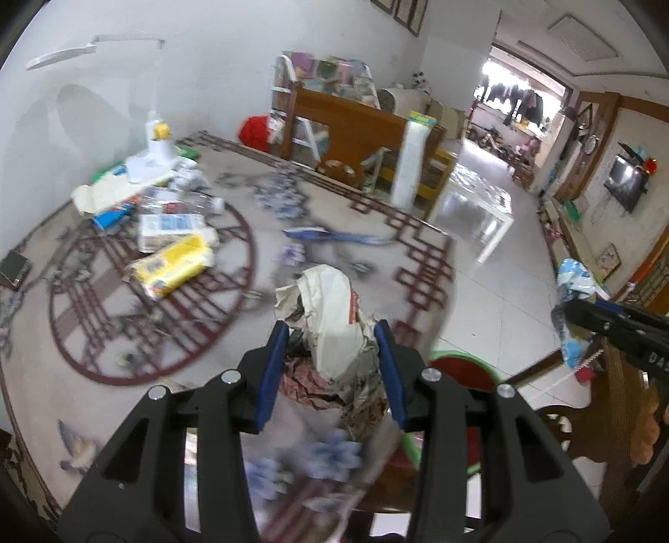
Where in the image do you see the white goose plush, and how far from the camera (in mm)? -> not in the image
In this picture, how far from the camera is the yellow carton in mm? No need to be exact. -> roughly 325 mm
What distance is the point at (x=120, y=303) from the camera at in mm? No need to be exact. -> roughly 289 mm
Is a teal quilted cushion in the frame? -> no
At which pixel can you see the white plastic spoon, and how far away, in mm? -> no white plastic spoon in view
